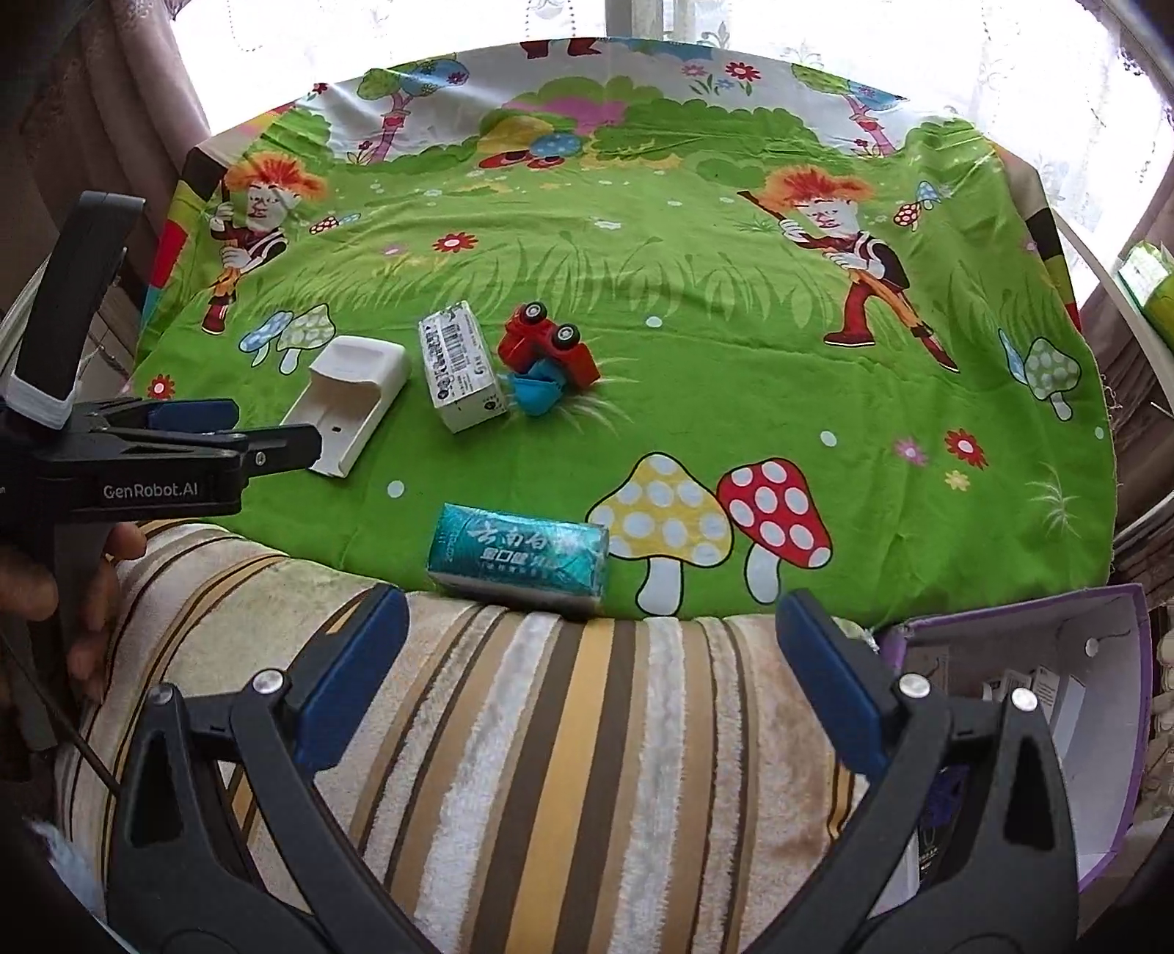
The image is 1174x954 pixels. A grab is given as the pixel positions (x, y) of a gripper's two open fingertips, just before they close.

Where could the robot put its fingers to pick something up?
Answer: [[500, 326], [593, 412]]

